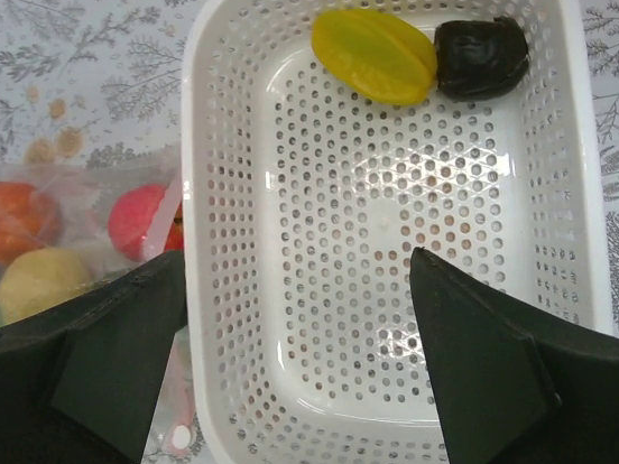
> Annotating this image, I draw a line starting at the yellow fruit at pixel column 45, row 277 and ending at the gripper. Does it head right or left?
right
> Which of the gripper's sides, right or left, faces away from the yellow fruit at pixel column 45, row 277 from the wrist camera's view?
right
